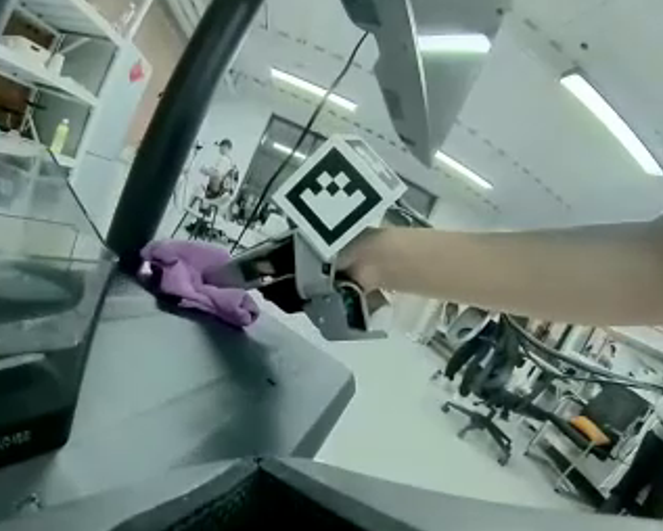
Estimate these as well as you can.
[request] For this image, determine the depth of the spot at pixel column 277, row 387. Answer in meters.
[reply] 0.23 m
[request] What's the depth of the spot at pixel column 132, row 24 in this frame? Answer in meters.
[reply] 1.59 m
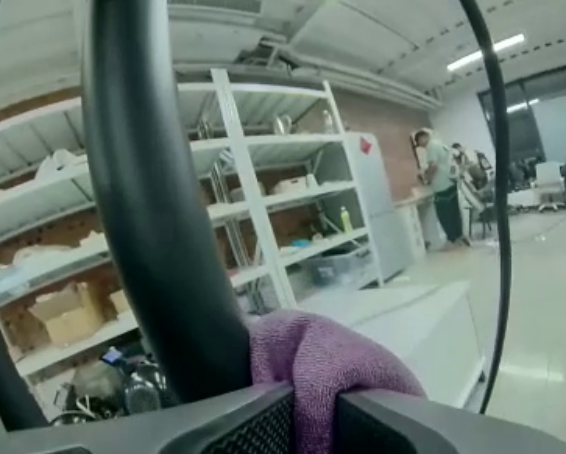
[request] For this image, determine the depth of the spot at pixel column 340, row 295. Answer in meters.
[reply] 1.26 m
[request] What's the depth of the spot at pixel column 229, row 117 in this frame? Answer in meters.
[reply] 1.56 m
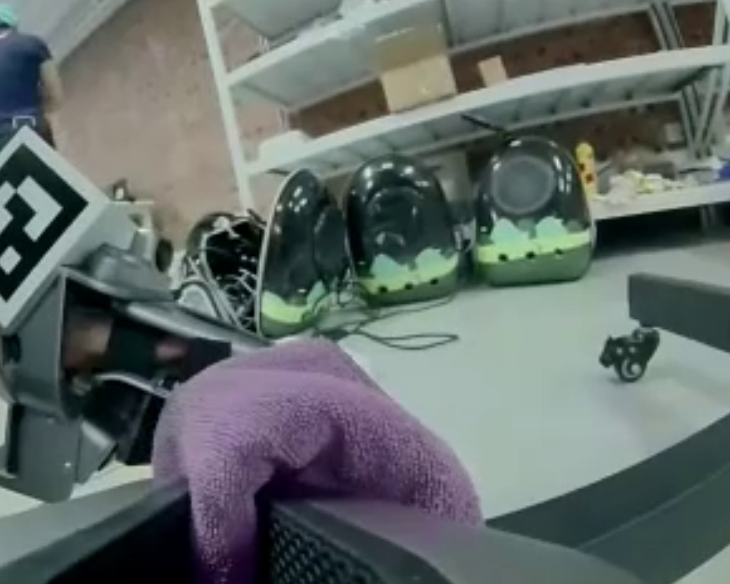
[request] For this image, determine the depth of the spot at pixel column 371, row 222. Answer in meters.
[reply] 1.06 m
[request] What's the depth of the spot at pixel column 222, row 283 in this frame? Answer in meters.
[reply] 0.95 m
